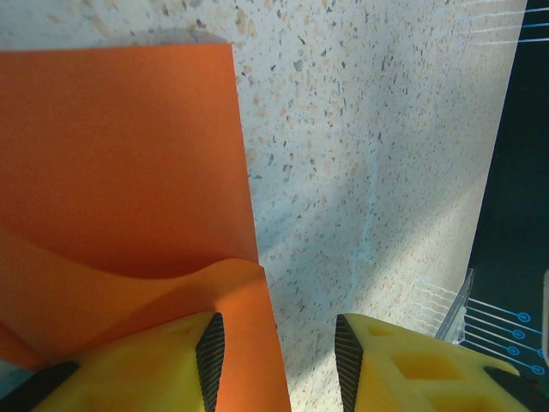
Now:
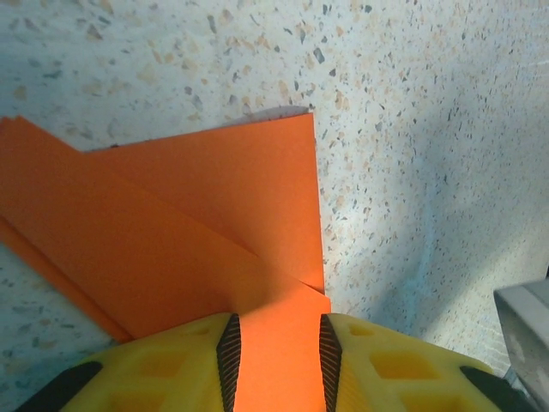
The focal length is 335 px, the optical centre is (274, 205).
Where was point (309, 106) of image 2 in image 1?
[196, 23]
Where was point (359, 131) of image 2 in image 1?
[273, 68]
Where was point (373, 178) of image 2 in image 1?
[294, 130]
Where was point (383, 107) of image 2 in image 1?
[302, 41]
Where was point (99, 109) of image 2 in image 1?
out of view
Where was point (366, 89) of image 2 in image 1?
[279, 14]
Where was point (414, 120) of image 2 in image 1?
[343, 64]
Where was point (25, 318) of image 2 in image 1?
out of view
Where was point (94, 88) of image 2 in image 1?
out of view
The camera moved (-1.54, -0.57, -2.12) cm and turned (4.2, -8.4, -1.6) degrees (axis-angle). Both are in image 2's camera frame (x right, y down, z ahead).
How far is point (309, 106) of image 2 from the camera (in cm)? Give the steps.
Match in image 1: (196, 23)
Lens distortion: small
Without the rotation = (196, 23) rotated by (-4.2, 8.4, 1.6) degrees = (253, 56)
Disparity in x = 253 − 309 = -56 px
Pixels from centre = 253 − 274 = -21 px
Depth = (focal length × move right − pixels from centre × move ahead) ÷ disparity = (335 × (-1.54) − (-21) × (-2.12)) ÷ (-56) = (-515.9 − 44.52) ÷ (-56) = -560.42 ÷ (-56) = 10.0 cm
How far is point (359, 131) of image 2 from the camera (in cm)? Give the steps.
Match in image 1: (273, 68)
Lens distortion: small
Without the rotation = (273, 68) rotated by (-4.2, 8.4, 1.6) degrees = (325, 95)
Disparity in y = 95 − 131 = -36 px
Pixels from centre = 95 − 205 = -110 px
Depth = (focal length × move down − pixels from centre × move ahead) ÷ disparity = (335 × (-0.57) − (-110) × (-2.12)) ÷ (-36) = (-190.95 − 233.2) ÷ (-36) = -424.15 ÷ (-36) = 11.8 cm
